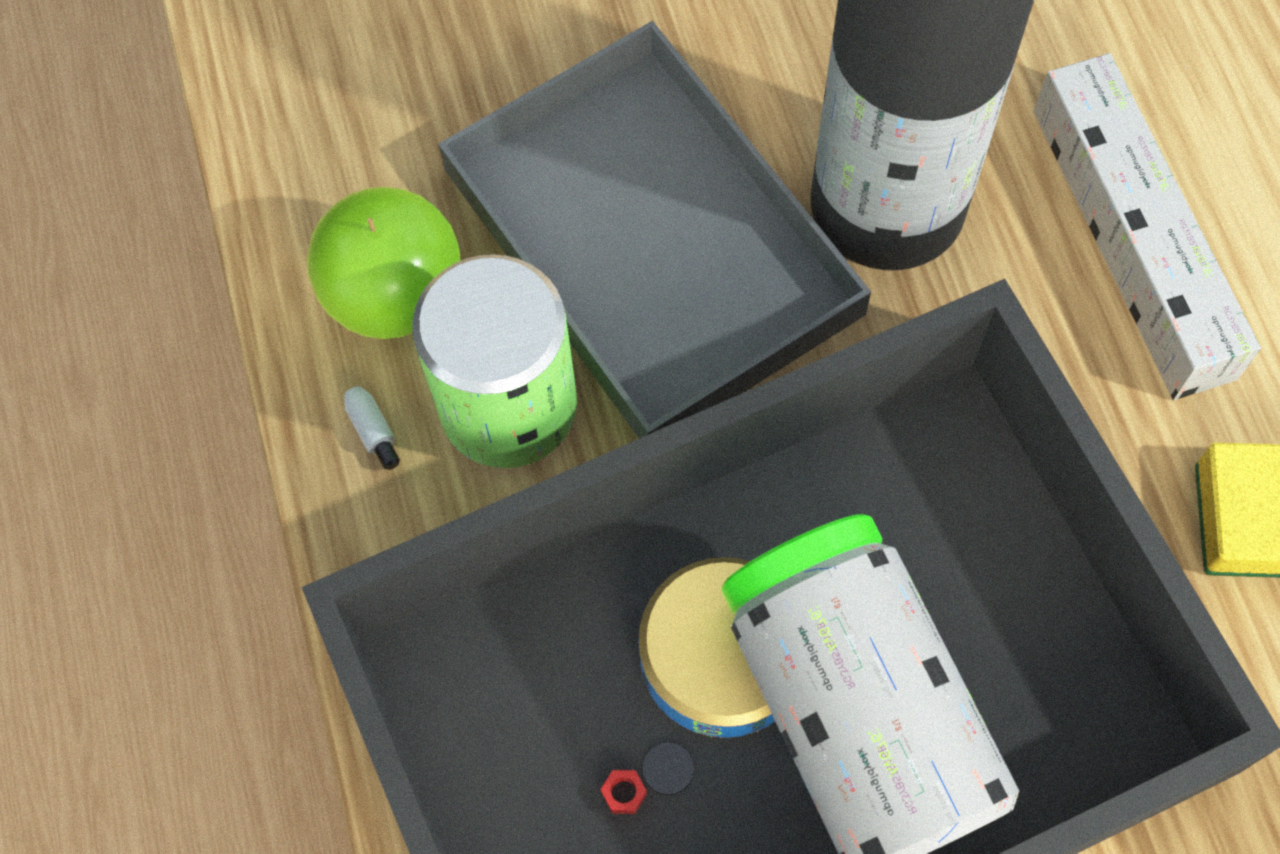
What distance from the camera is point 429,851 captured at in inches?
30.80

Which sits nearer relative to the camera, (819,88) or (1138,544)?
(1138,544)

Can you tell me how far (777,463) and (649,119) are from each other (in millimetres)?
222

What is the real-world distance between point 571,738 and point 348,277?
261 millimetres

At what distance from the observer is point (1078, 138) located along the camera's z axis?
95.2 centimetres

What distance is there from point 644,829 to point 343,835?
0.734 meters

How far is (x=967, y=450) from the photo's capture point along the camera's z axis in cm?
92.5

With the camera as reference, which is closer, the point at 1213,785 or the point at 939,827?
the point at 939,827

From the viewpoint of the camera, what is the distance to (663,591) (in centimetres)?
86.3

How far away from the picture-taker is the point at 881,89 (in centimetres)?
81.3

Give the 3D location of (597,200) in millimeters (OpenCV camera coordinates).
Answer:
(-24, -128, 986)

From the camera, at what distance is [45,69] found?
1823mm

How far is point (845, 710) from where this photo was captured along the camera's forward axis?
0.763 m

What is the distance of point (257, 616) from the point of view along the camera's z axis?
5.243 feet

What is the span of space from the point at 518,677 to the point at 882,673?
0.679 feet

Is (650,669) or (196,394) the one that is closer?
(650,669)

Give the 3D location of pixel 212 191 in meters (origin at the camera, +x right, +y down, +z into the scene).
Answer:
(-0.243, -0.134, 0.997)
